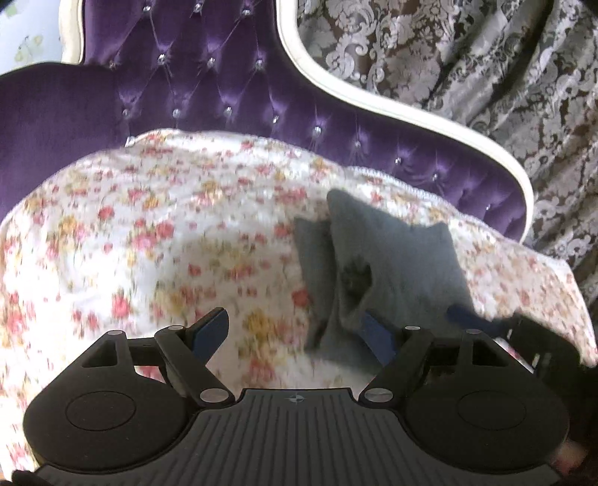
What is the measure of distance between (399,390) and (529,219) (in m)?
0.849

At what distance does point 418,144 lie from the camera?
525 millimetres

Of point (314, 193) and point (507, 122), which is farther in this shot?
point (507, 122)

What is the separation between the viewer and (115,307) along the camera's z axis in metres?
0.203

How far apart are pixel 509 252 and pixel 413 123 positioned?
14.77 inches

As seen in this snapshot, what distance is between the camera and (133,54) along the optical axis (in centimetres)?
34.7

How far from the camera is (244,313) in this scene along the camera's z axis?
0.783 ft

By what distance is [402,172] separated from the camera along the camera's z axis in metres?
0.556

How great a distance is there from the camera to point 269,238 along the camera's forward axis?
31.7 cm

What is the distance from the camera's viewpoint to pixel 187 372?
0.070 metres

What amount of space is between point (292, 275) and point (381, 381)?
8.72 inches

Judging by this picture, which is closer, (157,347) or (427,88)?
(157,347)

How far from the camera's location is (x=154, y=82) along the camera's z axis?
1.336 feet

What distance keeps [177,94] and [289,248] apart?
40.0 centimetres

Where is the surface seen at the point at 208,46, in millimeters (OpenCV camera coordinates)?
(-165, -385, 407)

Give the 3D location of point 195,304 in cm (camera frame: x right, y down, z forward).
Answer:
(-8.7, 4.9, 23.0)

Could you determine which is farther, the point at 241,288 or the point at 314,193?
the point at 314,193
